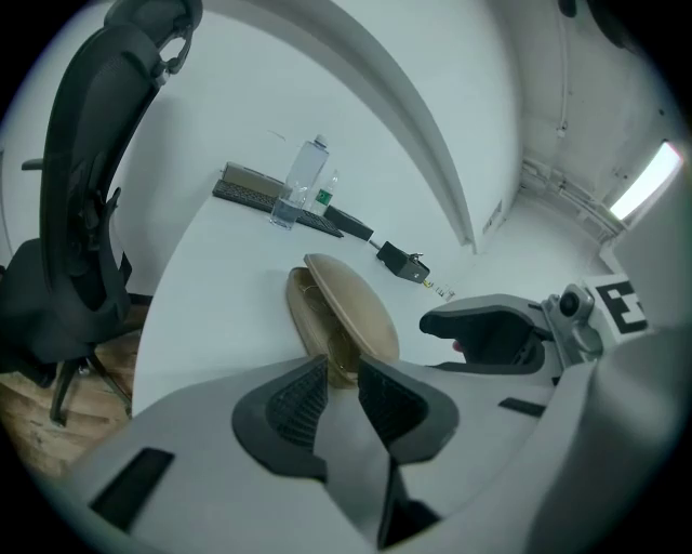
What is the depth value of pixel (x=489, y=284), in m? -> 2.219 meters
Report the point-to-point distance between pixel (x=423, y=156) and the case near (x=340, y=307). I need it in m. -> 1.160 meters
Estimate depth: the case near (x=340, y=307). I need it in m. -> 0.129 meters
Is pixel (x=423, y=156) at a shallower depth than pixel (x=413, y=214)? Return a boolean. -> true
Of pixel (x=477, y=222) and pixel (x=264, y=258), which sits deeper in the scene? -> pixel (x=477, y=222)
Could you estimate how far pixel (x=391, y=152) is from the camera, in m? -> 0.744 meters
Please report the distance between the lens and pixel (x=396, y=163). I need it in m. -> 0.804 meters
